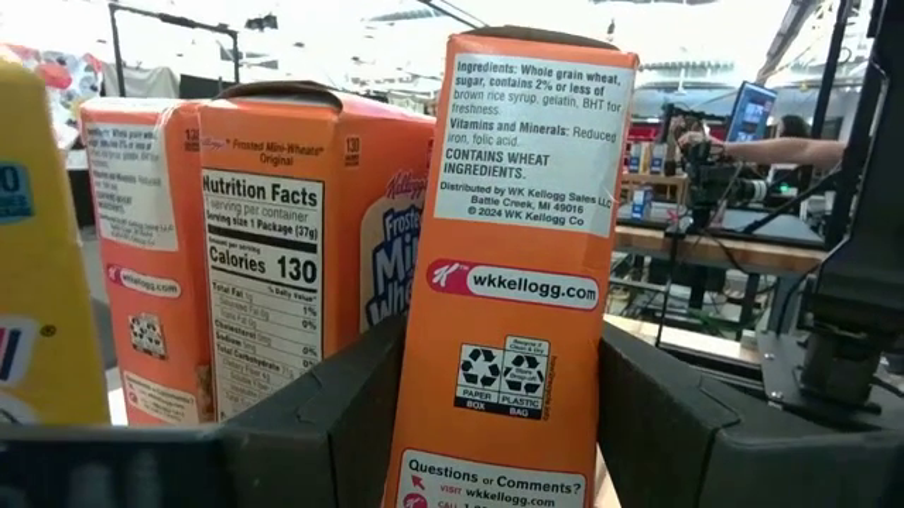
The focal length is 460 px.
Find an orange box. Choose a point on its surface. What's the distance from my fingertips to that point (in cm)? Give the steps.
Where the fingertips would meet: at (497, 337), depth ≈ 11.0 cm
Orange box: at (495, 443), depth ≈ 8.9 cm
Forward = object depth − fingertip depth = 8.9 − 11.0 = -2.1 cm
Right of the fingertips ≈ -0.2 cm
Down from the fingertips ≈ 1.7 cm
Distance = √(forward² + right² + down²) = √((-2.1)² + (-0.2)² + 1.7²) = 2.7 cm
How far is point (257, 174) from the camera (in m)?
0.106
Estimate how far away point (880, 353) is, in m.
0.431
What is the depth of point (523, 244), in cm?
9.0
